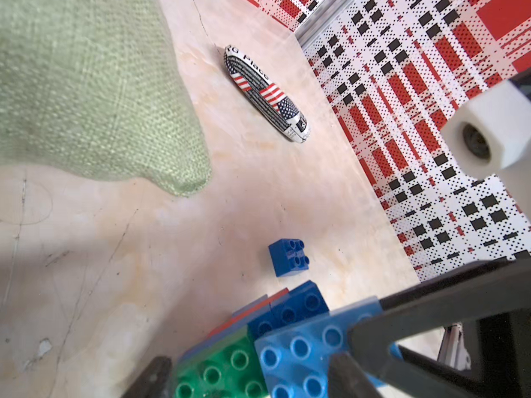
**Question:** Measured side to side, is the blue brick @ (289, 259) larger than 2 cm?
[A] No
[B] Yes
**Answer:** [B]

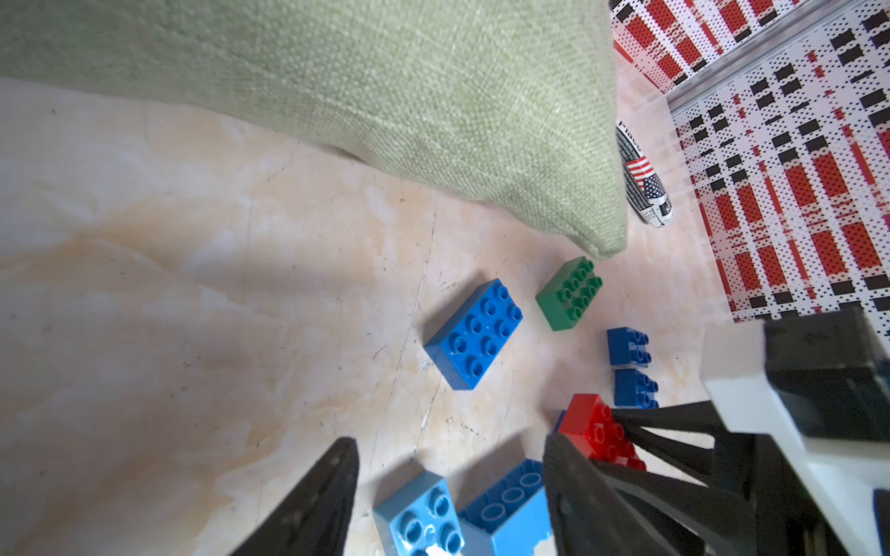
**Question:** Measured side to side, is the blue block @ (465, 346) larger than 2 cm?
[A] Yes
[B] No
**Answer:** [A]

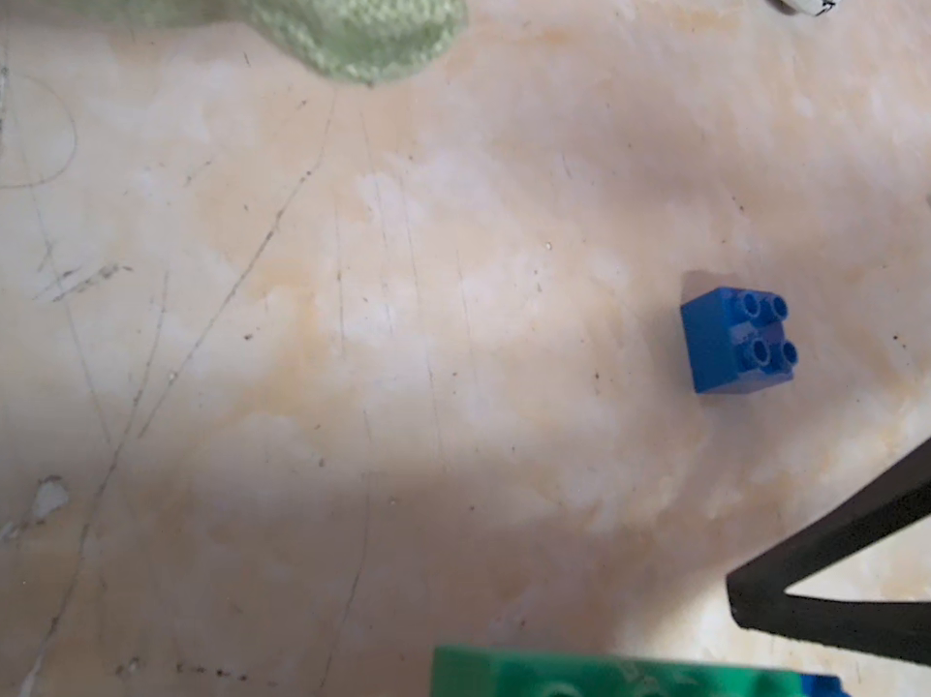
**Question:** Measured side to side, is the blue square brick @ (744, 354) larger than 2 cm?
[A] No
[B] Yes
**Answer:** [B]

